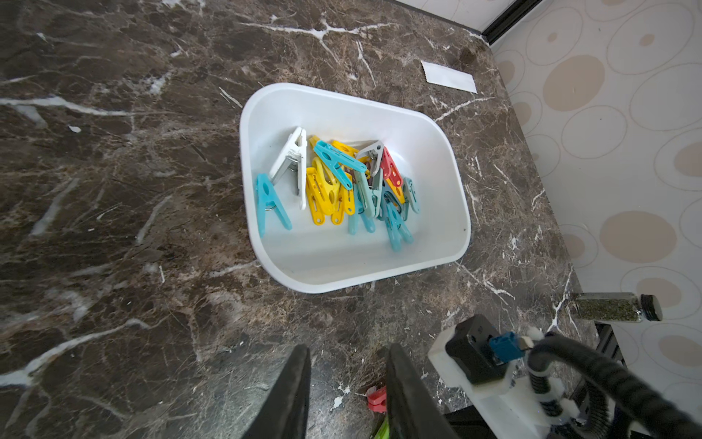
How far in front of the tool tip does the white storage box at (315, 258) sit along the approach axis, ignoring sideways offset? 143 millimeters
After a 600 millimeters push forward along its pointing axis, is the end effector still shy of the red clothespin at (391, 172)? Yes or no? no
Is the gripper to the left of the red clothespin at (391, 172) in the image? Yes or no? yes
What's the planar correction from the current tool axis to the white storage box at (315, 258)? 32 millimeters left / 57 millimeters down
